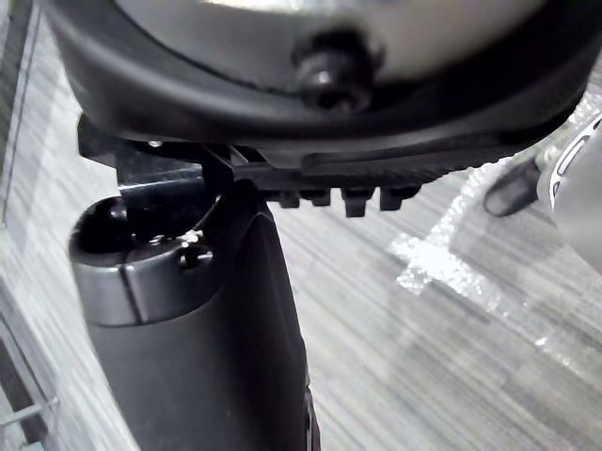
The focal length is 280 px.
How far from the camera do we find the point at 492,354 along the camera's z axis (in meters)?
0.593

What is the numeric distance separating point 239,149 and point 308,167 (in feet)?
0.059

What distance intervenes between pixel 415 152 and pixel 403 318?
0.674 m

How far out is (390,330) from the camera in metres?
0.684

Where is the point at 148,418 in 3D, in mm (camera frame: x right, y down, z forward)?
(-32, 38, 57)

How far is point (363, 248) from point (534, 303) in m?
0.349

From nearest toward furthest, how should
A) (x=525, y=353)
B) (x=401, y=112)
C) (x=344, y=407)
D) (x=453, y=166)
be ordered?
(x=401, y=112)
(x=453, y=166)
(x=525, y=353)
(x=344, y=407)

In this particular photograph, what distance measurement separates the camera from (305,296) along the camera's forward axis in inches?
30.79

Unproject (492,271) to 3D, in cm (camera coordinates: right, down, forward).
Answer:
(37.5, 8.4, 57.6)

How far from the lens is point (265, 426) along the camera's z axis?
66 millimetres

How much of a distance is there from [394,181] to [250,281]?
4.9cm

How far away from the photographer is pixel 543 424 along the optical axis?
1.874 feet

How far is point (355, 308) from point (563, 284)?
16.50 inches

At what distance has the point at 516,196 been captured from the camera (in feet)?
1.712

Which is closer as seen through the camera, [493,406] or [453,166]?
[453,166]

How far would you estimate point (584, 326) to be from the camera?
1.709 ft

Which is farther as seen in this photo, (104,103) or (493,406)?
(493,406)

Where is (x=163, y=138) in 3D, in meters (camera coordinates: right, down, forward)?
(-0.029, -0.018, 0.057)

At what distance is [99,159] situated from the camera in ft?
0.220

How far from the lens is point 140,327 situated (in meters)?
0.051

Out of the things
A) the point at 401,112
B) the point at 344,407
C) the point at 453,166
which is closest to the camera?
the point at 401,112

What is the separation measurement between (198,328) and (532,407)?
79.1cm

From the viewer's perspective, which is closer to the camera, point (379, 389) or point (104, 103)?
point (104, 103)
